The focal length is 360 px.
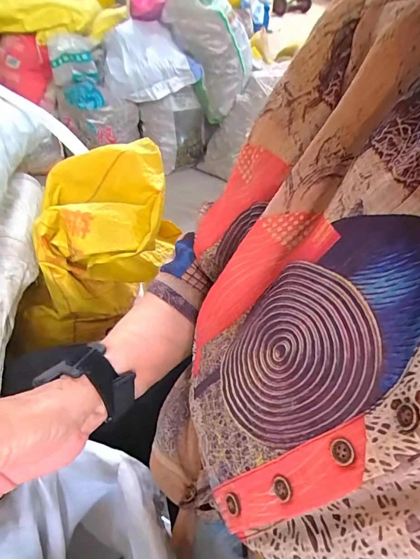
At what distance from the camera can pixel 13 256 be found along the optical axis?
21.04 inches

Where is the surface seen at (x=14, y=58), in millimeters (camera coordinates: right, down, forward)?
(-676, -767, 1253)

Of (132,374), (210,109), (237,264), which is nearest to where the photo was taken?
(237,264)

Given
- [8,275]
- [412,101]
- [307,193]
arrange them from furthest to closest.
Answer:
[8,275], [307,193], [412,101]

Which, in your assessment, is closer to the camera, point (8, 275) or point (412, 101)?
point (412, 101)

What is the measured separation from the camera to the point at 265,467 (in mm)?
211

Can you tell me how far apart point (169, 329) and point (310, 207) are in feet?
0.553

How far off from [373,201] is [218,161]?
5.067 ft

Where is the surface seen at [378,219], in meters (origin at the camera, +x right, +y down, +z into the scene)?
(0.083, -0.030, 0.179)

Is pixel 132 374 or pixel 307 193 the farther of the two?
pixel 132 374

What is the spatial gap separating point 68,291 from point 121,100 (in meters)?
1.234

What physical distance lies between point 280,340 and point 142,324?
143mm

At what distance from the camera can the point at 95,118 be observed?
1.454 metres

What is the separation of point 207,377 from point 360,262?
14.3 centimetres

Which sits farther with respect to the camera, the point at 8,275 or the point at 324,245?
the point at 8,275

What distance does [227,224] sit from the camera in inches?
11.66

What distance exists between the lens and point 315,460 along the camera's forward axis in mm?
193

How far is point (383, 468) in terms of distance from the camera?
17.1cm

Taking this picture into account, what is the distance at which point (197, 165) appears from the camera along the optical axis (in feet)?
5.830

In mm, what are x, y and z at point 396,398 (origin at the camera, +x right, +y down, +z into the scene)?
(92, 59, 179)

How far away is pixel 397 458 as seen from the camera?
0.549ft

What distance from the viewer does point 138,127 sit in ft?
5.406

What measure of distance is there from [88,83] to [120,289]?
1.097 m
